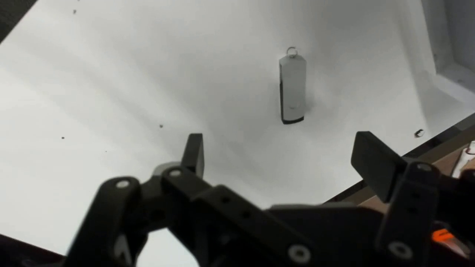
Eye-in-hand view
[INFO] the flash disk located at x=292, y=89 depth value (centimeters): 21.6
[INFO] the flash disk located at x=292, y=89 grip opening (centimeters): 2.1
